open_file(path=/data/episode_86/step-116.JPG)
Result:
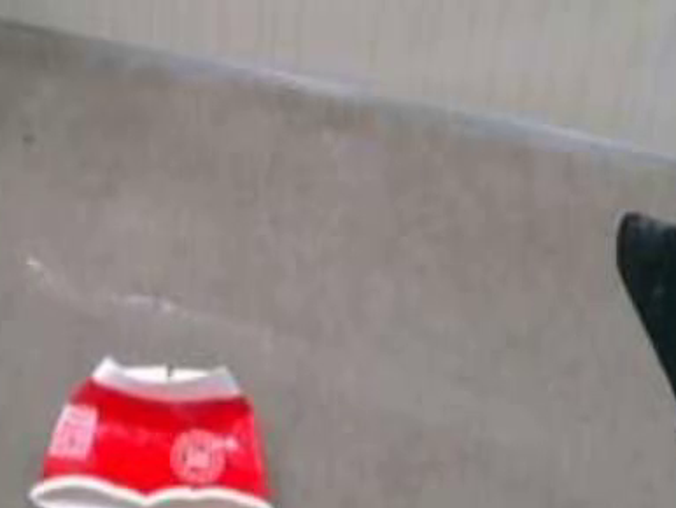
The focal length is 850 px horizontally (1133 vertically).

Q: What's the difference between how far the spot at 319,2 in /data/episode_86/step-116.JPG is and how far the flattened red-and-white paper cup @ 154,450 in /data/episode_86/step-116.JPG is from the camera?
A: Approximately 49.0 cm
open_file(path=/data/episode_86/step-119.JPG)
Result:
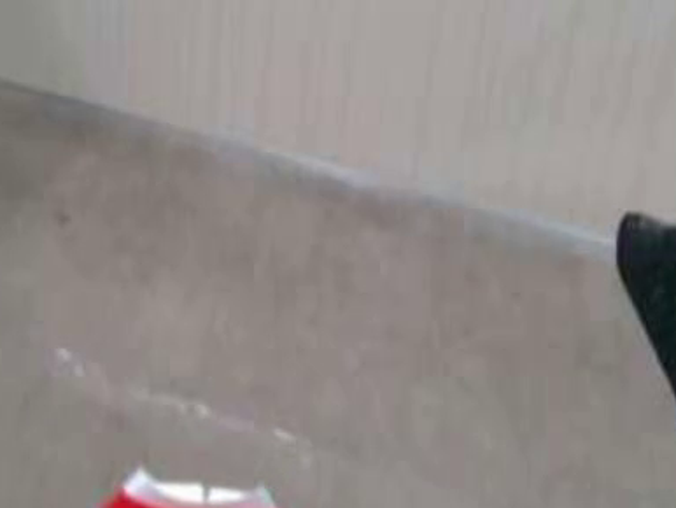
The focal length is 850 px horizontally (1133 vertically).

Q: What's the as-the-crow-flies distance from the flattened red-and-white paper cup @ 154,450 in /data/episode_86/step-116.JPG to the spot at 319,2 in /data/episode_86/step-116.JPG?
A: Approximately 61.0 cm
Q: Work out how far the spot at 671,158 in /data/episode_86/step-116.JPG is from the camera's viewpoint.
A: Approximately 112.8 cm
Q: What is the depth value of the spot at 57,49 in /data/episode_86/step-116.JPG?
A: Approximately 111.2 cm
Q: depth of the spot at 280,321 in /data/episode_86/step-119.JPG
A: Approximately 86.4 cm
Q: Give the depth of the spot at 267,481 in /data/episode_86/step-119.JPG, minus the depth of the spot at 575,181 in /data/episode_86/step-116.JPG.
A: -36.5 cm
